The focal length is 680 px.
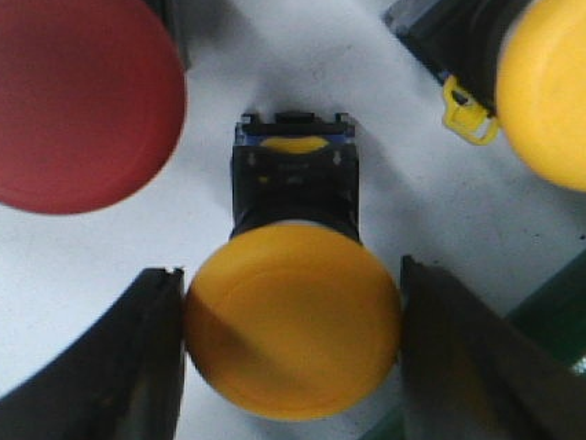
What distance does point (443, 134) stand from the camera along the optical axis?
0.618 ft

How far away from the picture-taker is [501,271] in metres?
0.210

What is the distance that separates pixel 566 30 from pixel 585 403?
0.057 m

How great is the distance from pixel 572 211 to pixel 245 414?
120 mm

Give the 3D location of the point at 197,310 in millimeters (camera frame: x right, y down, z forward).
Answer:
(-15, 14, 111)

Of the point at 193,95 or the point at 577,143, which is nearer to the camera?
the point at 577,143

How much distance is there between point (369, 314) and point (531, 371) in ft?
0.114

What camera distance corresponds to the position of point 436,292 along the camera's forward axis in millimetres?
102

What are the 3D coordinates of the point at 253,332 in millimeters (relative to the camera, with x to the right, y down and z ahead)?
(-6, 18, 111)

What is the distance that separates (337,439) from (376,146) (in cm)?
10.4

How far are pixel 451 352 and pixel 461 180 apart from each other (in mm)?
111

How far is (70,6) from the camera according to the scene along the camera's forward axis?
0.092 meters

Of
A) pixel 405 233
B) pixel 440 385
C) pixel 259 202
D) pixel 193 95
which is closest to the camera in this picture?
pixel 440 385

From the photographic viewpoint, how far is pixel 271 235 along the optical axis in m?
0.111

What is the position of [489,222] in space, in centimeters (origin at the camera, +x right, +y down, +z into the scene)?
(5.8, 0.0, 20.2)

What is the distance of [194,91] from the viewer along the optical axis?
0.576 feet

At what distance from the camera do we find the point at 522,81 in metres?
0.106

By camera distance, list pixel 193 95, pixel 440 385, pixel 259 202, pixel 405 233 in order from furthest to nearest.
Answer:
1. pixel 405 233
2. pixel 193 95
3. pixel 259 202
4. pixel 440 385

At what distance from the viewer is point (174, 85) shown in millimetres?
100

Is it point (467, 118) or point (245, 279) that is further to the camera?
point (467, 118)

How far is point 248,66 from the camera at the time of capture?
0.174 meters

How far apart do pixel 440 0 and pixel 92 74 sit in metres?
0.083

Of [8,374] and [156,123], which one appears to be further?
[8,374]
